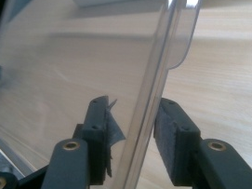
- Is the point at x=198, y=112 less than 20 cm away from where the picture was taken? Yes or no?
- yes
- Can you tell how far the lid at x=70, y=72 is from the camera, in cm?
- 25.2 cm
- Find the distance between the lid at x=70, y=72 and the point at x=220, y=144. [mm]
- 212 mm
